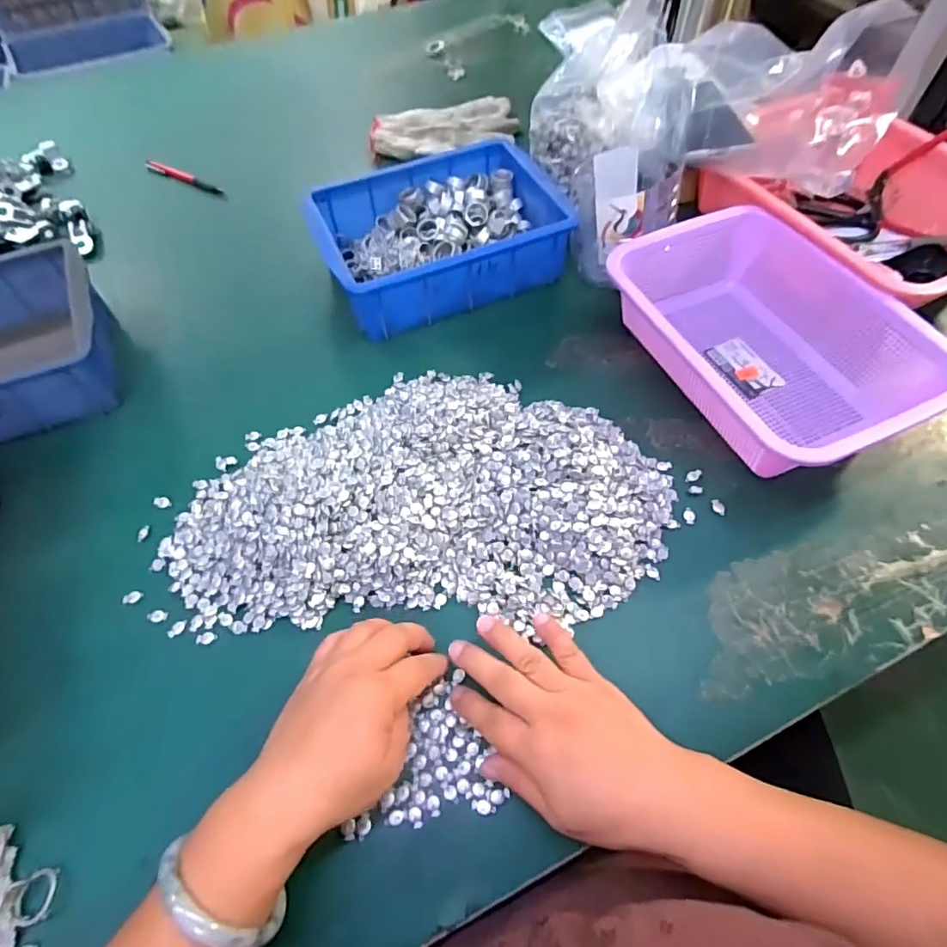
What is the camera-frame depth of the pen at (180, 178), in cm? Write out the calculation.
Opposite edges: (145, 163), (224, 193)
Actual size across the line of sight ≈ 10.9 cm
Apparent size = √((224 − 145)² + (193 − 163)²) = 85 px
Focal length ≈ 540 px
Depth = focal length × actual size / apparent size = 540 × 10.9 / 85 = 69.2 cm
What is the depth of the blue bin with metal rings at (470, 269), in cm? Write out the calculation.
Opposite edges: (330, 273), (564, 193)
Actual size across the line of sight ≈ 26.1 cm
Apparent size = √((564 − 330)² + (273 − 193)²) = 247 px
Depth = focal length × actual size / apparent size = 540 × 26.1 / 247 = 57.1 cm
